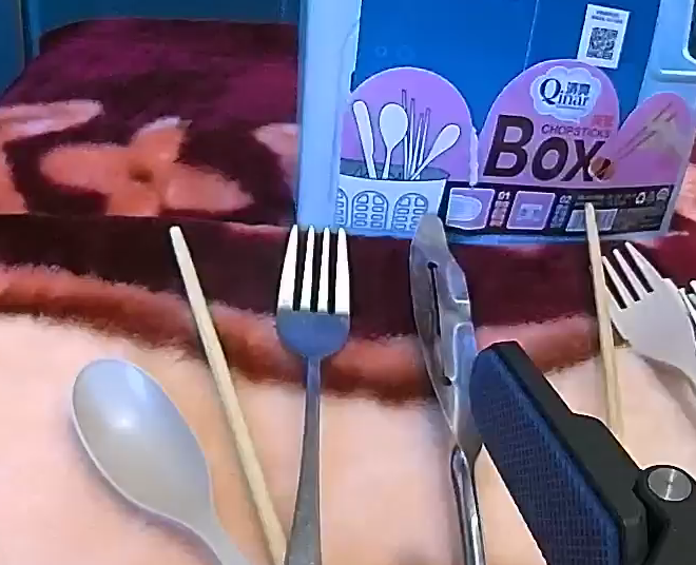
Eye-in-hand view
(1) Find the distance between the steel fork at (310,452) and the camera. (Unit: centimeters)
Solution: 16.5 cm.
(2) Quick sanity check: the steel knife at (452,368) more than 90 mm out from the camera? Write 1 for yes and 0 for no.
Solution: 1
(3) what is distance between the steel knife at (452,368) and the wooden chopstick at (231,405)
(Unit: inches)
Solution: 2.5 in.
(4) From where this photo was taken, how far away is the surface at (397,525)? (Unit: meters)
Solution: 0.156 m.
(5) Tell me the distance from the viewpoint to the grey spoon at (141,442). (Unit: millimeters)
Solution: 163 mm.
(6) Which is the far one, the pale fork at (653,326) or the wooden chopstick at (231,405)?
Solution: The pale fork.
